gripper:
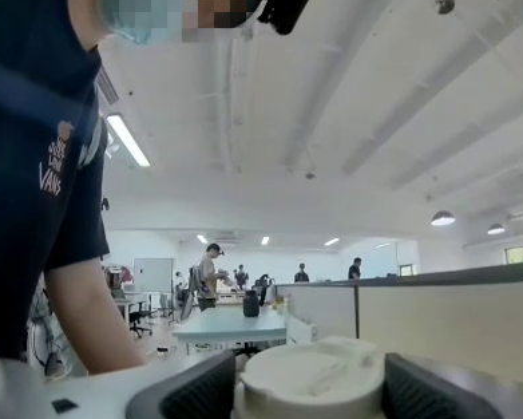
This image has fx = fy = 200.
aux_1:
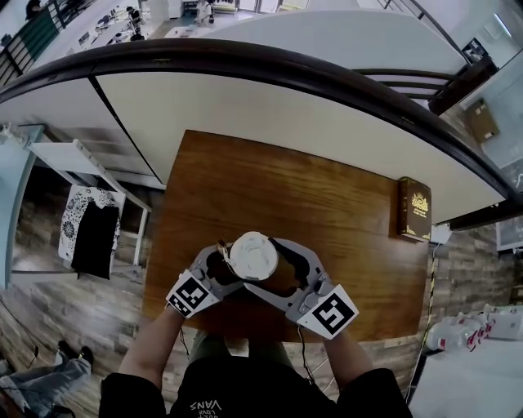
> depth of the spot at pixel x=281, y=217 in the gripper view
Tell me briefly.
Roughly 14.5 ft.
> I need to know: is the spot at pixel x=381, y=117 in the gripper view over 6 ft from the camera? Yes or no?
yes
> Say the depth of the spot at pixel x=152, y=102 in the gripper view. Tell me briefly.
It's 9.5 ft away.
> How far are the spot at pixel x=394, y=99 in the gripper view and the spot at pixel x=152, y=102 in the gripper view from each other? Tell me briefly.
Roughly 11.7 ft.
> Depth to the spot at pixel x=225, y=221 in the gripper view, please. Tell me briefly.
About 14.3 ft.
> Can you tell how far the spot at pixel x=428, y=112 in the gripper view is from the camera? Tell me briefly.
The spot at pixel x=428, y=112 in the gripper view sits about 8.3 ft away.
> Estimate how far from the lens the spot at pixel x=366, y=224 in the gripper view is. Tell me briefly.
Maybe 14.4 ft.
